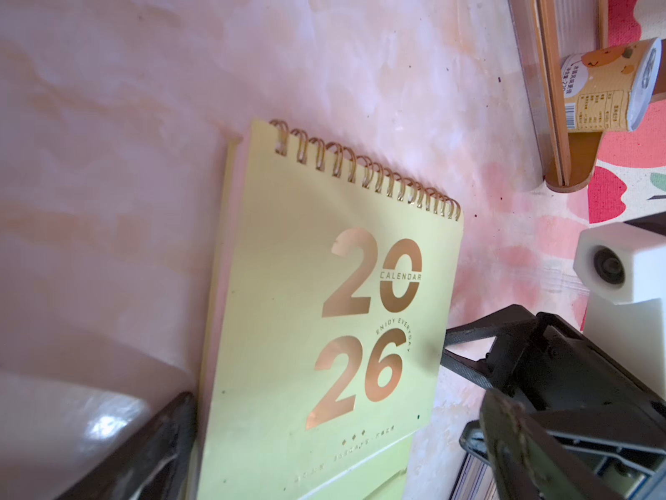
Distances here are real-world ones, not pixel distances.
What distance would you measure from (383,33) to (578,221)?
1.818 ft

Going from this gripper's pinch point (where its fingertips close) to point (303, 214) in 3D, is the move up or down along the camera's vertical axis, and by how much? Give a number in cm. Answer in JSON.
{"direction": "up", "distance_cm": 6.1}

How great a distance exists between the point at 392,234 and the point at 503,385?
0.15m

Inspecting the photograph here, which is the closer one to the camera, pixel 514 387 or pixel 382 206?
pixel 382 206

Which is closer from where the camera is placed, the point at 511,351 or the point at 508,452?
the point at 508,452

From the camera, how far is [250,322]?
94 millimetres

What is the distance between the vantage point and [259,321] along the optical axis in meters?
0.10

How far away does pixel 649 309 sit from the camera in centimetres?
13.9

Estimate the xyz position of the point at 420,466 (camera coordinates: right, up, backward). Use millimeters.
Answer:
(71, -163, -227)

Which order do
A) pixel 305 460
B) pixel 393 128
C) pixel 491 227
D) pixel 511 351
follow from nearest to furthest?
pixel 305 460
pixel 393 128
pixel 511 351
pixel 491 227

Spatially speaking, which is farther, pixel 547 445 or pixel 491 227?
pixel 491 227

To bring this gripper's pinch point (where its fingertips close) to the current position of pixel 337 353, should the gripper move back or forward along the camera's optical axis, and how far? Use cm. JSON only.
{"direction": "forward", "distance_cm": 2.7}

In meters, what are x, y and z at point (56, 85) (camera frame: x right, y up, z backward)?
(-0.067, 0.037, -0.067)

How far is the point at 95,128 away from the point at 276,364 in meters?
0.09

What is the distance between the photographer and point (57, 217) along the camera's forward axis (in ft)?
0.23

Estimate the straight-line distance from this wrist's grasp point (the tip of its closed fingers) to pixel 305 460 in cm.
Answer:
4.5

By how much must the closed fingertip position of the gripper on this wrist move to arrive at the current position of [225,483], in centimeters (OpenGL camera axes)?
(-3.7, -2.6, -0.1)

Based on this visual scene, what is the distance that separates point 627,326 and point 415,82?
16.9 cm

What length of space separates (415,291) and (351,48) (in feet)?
0.38

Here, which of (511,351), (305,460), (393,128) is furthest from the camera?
(511,351)

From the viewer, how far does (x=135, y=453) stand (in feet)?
0.23

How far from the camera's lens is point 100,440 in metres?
0.08

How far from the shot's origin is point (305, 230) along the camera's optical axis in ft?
0.34

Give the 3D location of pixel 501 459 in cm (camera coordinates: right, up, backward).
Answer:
(5.1, -5.9, -8.5)

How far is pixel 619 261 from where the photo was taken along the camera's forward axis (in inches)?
5.08

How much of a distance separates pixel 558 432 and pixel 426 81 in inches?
6.76

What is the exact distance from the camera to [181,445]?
8.7 cm
